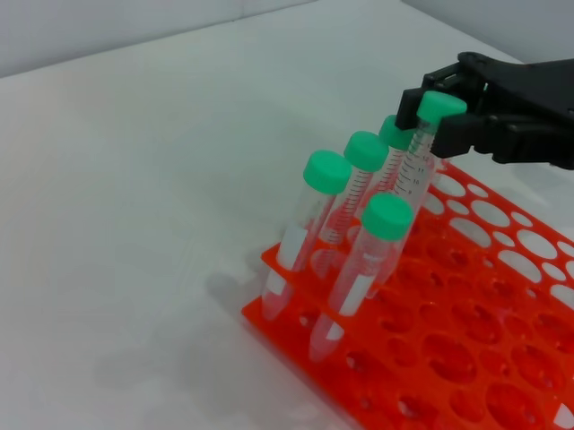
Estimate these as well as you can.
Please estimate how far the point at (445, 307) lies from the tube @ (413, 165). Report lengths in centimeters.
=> Close to 8.2 centimeters.
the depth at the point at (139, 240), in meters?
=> About 0.336 meters.
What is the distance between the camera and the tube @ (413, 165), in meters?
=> The tube @ (413, 165) sits about 0.288 meters away.
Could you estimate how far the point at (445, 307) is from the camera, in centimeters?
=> 30.4 centimeters from the camera.
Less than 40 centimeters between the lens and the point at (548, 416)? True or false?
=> true
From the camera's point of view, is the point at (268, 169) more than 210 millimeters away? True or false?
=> true
